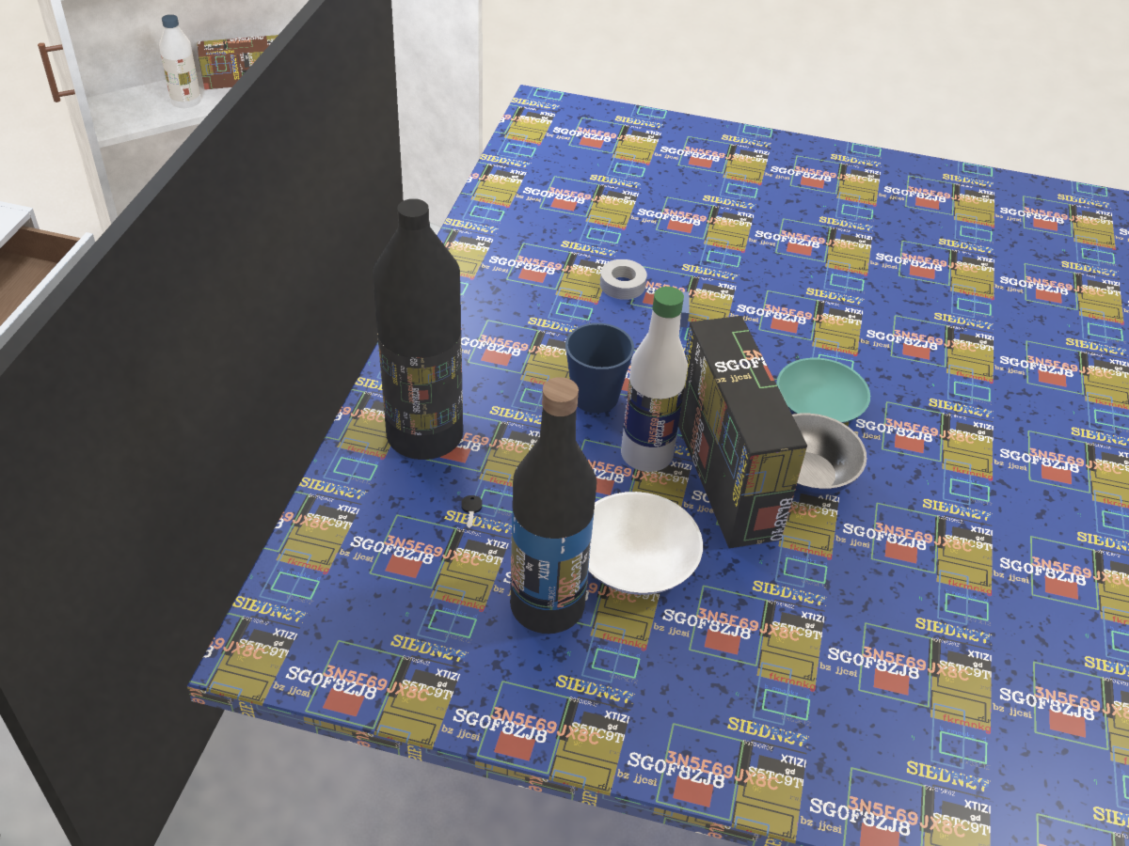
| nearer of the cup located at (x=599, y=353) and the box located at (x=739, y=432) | box |
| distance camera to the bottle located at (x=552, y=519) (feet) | 4 |
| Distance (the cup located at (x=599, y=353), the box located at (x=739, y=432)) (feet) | 1 |
